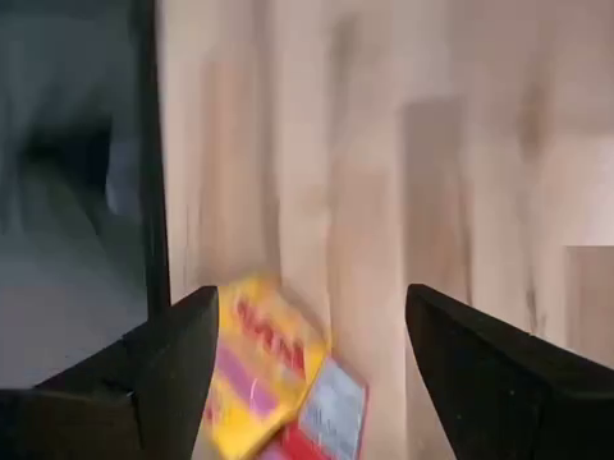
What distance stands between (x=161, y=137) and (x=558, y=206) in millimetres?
293

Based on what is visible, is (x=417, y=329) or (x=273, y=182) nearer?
(x=417, y=329)

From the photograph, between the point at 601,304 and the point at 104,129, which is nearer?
the point at 601,304

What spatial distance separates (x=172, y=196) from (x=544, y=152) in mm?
270

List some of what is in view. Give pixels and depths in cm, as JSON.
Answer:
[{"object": "red box", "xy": [328, 415], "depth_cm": 22.9}, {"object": "yellow box", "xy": [253, 364], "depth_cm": 20.5}]

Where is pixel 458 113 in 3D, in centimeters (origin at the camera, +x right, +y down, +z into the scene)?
(10.1, -7.9, 28.7)

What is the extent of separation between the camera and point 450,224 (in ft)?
0.952

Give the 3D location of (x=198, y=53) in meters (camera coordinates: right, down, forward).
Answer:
(-0.087, -0.141, 0.326)

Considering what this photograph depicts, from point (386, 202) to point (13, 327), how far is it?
0.365 metres

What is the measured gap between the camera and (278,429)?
0.196 m

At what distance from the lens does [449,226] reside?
11.43 inches

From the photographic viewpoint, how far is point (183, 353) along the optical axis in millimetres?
75

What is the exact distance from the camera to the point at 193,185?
0.331 metres

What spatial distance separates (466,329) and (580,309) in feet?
0.799

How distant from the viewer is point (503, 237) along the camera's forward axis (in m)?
0.283

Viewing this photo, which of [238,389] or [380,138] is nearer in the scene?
[238,389]

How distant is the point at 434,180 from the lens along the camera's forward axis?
29.1cm

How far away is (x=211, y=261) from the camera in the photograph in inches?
12.99
